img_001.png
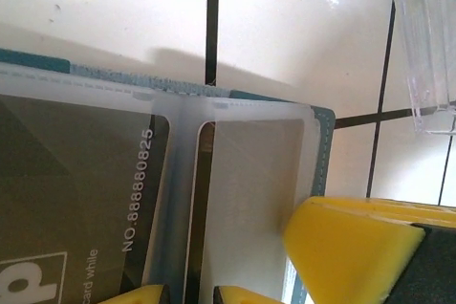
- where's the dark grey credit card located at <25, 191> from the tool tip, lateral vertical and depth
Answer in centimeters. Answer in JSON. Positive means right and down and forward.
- {"right_cm": -2.9, "down_cm": -4.0, "forward_cm": -1.4}
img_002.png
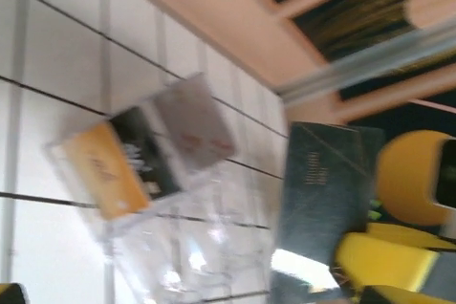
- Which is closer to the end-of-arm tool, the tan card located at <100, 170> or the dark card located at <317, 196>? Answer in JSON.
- {"estimate": "dark card"}
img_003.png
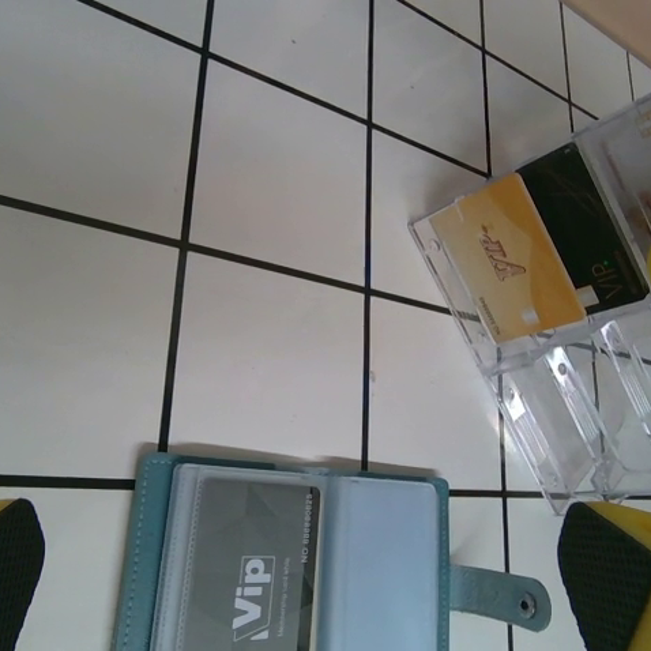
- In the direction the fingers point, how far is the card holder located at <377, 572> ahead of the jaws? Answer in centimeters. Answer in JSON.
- {"estimate_cm": 9.8}
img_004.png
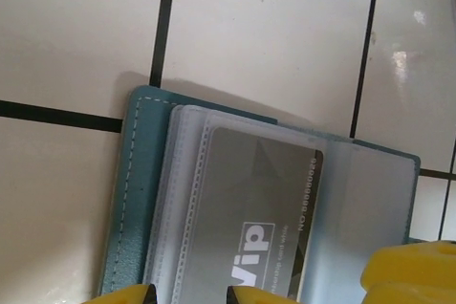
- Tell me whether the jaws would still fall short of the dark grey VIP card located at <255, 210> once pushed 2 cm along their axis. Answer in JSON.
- {"estimate": true}
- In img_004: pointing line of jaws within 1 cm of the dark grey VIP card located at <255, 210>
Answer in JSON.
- {"estimate": false}
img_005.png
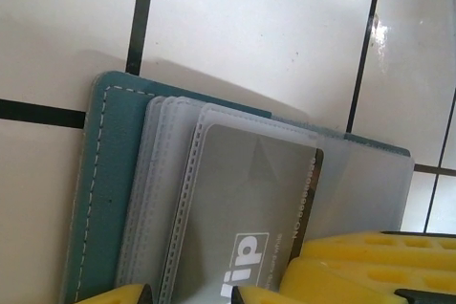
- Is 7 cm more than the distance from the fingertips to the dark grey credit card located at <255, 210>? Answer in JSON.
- {"estimate": true}
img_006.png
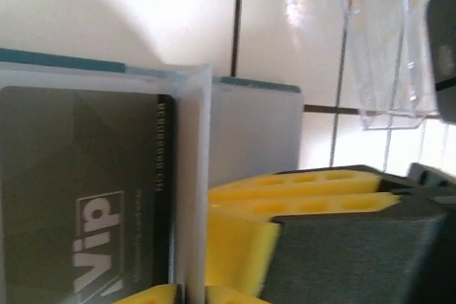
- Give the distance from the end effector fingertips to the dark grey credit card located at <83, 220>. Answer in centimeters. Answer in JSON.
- {"estimate_cm": 3.5}
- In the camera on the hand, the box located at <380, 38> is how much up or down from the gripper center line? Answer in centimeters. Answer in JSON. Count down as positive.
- {"down_cm": -3.6}
